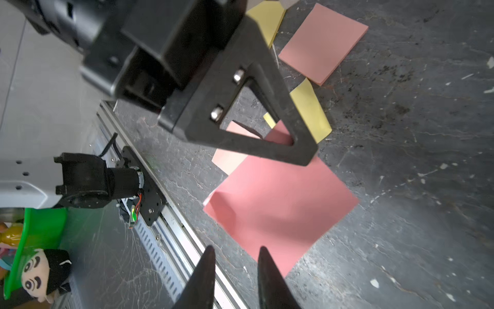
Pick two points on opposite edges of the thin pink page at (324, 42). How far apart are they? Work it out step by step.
Actual span ≈ 7.7 cm
Edge pixels: (300, 25), (344, 57)
Span in pixels = √((344 - 300)² + (57 - 25)²) = 54 px
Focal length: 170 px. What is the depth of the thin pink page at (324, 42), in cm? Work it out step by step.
Distance from the camera = focal length × actual span / span in pixels = 170 × 7.7 / 54 = 24.2 cm
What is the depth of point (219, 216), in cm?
11.9
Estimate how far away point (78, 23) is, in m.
0.08
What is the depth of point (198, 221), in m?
0.32
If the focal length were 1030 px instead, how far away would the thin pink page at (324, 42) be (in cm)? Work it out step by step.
Distance from the camera = focal length × actual span / span in pixels = 1030 × 7.7 / 54 = 146.9 cm
